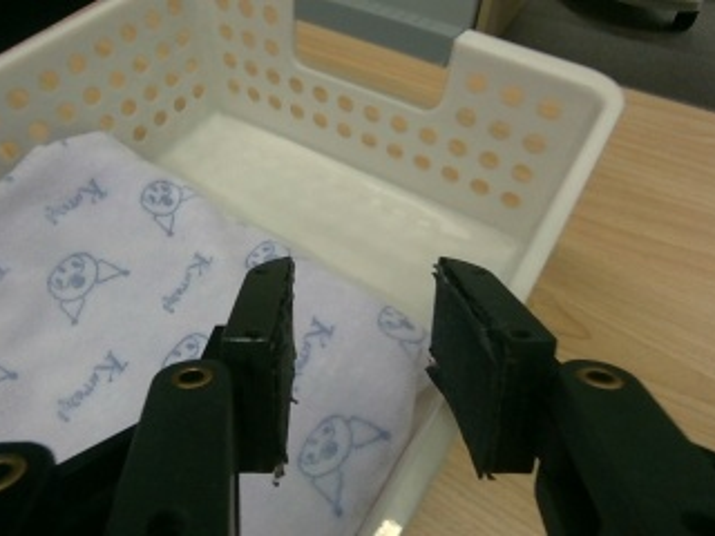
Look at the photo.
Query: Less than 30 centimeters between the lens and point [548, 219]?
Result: yes
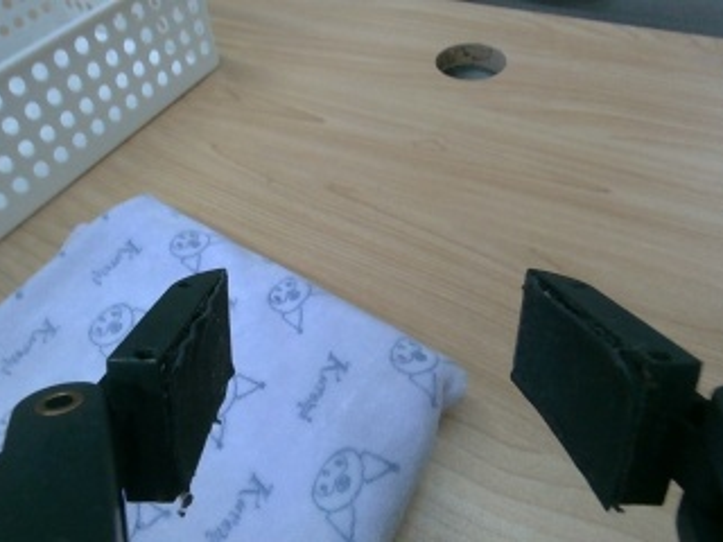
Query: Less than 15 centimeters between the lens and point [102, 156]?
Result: no
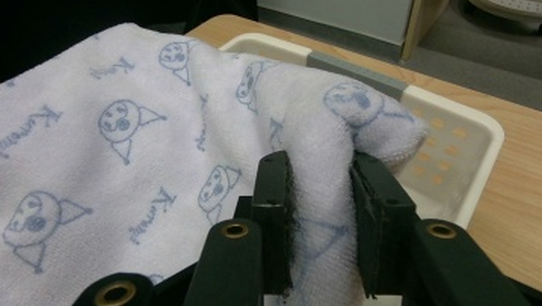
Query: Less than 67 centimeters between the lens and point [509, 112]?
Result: yes
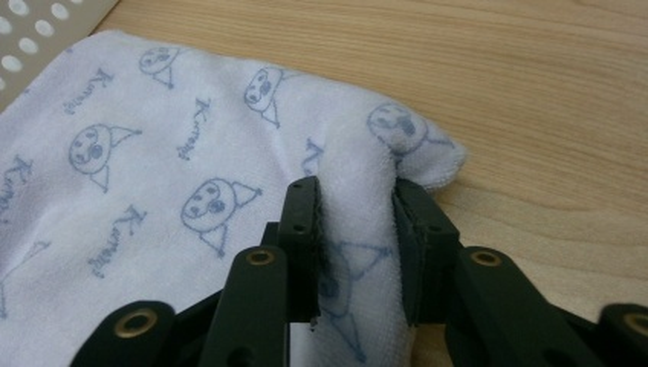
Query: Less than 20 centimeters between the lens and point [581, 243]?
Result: yes
